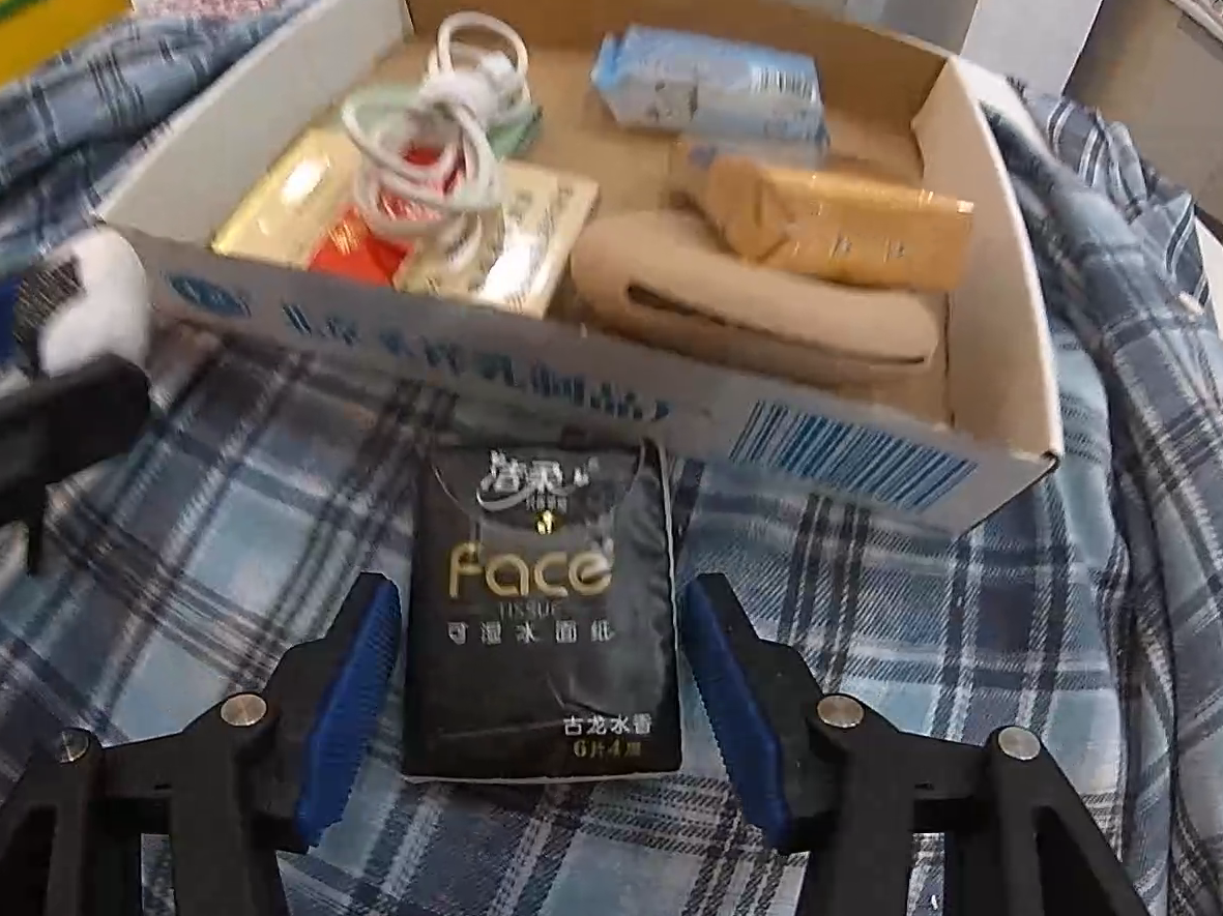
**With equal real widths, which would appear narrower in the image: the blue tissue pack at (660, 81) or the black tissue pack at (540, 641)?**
the blue tissue pack

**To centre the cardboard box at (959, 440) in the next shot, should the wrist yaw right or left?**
right

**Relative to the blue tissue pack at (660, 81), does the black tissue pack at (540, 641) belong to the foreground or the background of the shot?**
the foreground

